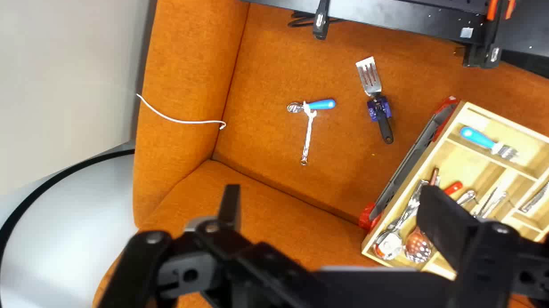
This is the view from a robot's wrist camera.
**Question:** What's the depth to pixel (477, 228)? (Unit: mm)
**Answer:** Depth: 123 mm.

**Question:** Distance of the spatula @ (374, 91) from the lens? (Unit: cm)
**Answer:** Roughly 86.4 cm from the viewpoint.

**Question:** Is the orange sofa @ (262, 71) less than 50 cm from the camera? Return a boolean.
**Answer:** false

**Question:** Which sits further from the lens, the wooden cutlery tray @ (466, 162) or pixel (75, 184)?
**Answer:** Pixel (75, 184) is farther.

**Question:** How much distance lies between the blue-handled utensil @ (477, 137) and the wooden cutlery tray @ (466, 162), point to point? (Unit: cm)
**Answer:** Roughly 7.6 cm.

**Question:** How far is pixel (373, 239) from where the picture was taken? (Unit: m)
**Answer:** Roughly 0.872 m.

